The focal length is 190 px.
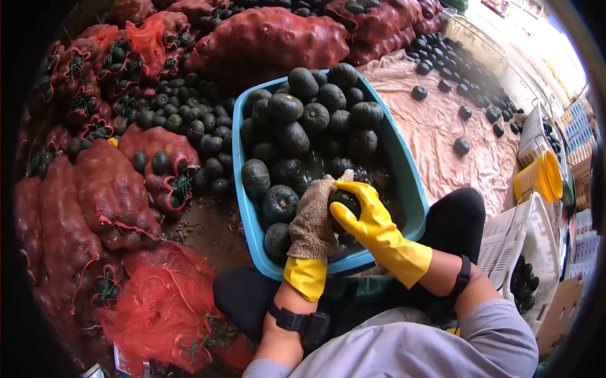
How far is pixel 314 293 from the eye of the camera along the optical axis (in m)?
0.312

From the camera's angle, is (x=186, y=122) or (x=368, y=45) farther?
(x=368, y=45)

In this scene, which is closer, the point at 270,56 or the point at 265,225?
the point at 265,225

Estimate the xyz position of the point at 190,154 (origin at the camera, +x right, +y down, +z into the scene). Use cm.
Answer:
(-52.1, -13.7, 73.2)

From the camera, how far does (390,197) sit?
527 millimetres

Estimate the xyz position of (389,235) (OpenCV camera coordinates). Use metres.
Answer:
(0.137, 0.086, 0.303)

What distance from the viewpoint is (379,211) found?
311 mm

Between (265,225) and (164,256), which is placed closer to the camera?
(265,225)

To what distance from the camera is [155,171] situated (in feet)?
1.978

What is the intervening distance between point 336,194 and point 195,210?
71.9cm

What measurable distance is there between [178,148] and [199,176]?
163 mm

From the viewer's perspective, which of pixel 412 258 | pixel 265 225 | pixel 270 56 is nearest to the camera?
pixel 412 258

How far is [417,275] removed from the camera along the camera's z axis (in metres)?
0.273

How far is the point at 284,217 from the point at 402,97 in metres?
0.904

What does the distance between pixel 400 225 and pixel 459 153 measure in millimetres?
631

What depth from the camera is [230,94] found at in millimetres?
966

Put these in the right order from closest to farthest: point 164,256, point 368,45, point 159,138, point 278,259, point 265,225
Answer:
point 278,259
point 265,225
point 164,256
point 159,138
point 368,45

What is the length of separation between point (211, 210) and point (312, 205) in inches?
24.45

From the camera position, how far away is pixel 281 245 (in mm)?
434

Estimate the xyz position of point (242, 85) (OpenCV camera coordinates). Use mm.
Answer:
(-372, -561, 938)

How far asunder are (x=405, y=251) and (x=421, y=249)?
3.5cm

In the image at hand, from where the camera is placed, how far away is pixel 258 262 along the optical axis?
15.87 inches

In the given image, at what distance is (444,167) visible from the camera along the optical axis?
770 mm
